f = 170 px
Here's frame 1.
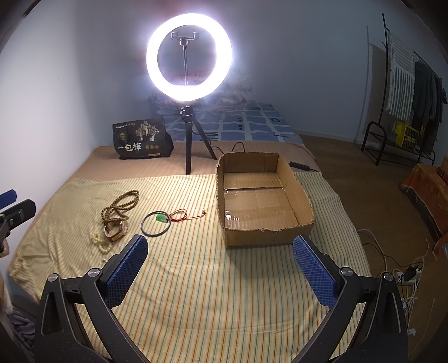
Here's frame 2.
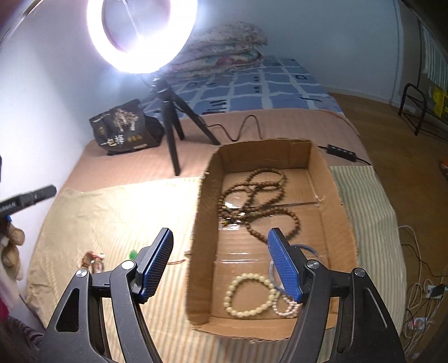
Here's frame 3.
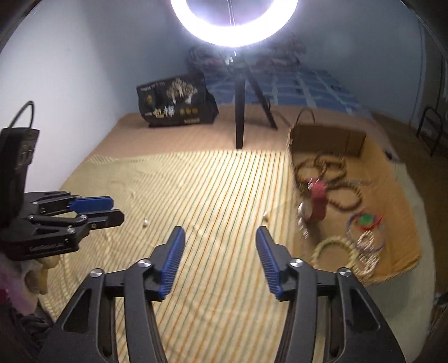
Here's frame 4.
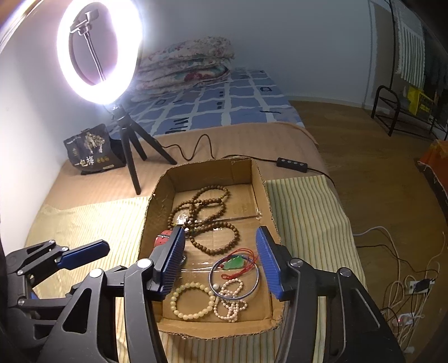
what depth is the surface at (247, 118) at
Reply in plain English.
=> The distance from the camera to the surface at (247, 118) is 55.1 cm.
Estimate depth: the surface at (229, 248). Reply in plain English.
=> The scene depth at the surface at (229, 248) is 25.1 cm.
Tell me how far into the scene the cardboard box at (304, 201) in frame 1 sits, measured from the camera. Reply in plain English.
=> The cardboard box at (304, 201) in frame 1 is at a depth of 32.1 cm.
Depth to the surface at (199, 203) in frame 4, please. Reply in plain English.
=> The scene depth at the surface at (199, 203) in frame 4 is 30.8 cm.
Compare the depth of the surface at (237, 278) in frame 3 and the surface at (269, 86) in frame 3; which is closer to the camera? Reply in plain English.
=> Weighing the surface at (237, 278) in frame 3 against the surface at (269, 86) in frame 3 for camera distance, the nearer is the surface at (237, 278) in frame 3.
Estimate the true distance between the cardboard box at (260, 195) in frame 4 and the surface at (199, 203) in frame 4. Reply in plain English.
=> Going straight from the cardboard box at (260, 195) in frame 4 to the surface at (199, 203) in frame 4 covers 11.0 cm.
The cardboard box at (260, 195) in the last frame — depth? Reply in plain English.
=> The cardboard box at (260, 195) in the last frame has a depth from the camera of 26.6 cm.
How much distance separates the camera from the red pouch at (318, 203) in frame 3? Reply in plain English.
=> The camera is separated from the red pouch at (318, 203) in frame 3 by 17.5 cm.
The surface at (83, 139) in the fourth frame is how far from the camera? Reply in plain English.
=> Along the camera's viewing axis, the surface at (83, 139) in the fourth frame is 39.0 cm out.
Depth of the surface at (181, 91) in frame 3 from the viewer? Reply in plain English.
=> The image puts the surface at (181, 91) in frame 3 at a depth of 40.9 cm.
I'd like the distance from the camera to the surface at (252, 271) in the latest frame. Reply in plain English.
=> Seen from the camera, the surface at (252, 271) in the latest frame lies at a depth of 21.8 cm.
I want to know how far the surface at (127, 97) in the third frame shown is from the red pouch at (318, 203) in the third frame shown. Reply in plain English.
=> The 3D distance between the surface at (127, 97) in the third frame shown and the red pouch at (318, 203) in the third frame shown comes to 82.1 cm.
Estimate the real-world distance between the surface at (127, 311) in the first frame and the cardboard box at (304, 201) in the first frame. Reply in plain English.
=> Straight-line distance, the surface at (127, 311) in the first frame to the cardboard box at (304, 201) in the first frame: 39.2 cm.
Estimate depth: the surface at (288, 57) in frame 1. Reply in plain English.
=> Measured from the camera, the surface at (288, 57) in frame 1 is 122.8 cm away.
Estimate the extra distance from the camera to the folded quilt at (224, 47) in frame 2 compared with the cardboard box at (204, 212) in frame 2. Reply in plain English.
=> Along the optical axis, the folded quilt at (224, 47) in frame 2 lies beyond the cardboard box at (204, 212) in frame 2 by 53.0 cm.
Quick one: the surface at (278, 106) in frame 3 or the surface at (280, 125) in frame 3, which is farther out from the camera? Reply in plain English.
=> Ranking the surface at (280, 125) in frame 3 and the surface at (278, 106) in frame 3 by depth, the farther comes out as the surface at (278, 106) in frame 3.
